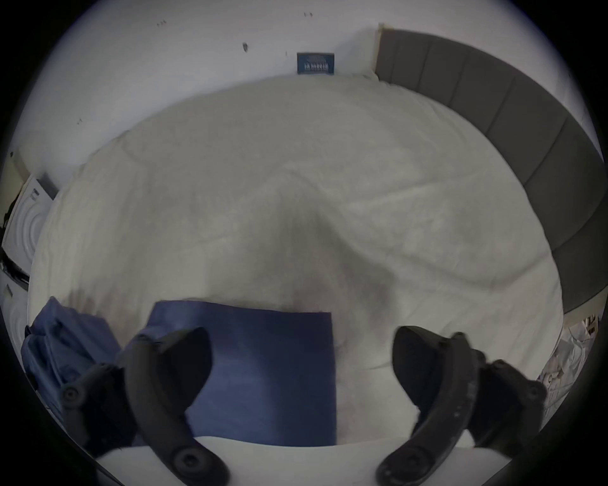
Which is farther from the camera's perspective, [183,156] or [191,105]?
[191,105]

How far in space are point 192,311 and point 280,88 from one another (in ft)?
1.93

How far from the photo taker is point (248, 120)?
27.7 cm

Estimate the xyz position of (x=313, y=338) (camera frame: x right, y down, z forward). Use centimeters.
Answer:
(0.7, 6.7, 11.6)

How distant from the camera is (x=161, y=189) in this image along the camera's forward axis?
194 mm

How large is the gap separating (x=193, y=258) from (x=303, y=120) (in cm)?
27.3

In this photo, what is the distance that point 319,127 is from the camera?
9.76 inches

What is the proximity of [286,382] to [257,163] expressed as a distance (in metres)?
0.23

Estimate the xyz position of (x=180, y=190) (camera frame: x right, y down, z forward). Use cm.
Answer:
(-16.0, -6.8, 19.0)

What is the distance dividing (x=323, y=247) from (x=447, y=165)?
255mm

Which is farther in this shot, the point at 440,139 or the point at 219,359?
the point at 440,139

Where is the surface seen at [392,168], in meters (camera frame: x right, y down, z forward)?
(0.113, -0.097, 0.200)

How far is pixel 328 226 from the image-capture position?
16.1cm

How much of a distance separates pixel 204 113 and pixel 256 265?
45.2 centimetres

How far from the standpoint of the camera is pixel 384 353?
0.11m

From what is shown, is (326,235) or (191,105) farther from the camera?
(191,105)

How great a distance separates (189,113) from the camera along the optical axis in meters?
0.35

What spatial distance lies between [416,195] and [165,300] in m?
0.28

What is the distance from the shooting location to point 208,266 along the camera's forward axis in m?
0.14

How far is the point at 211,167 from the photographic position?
0.21m

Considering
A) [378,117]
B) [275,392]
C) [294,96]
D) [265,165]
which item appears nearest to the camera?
[275,392]

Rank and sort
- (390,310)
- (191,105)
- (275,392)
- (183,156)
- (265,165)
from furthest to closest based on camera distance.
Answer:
(191,105)
(183,156)
(265,165)
(390,310)
(275,392)

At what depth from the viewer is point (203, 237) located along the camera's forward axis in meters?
0.16
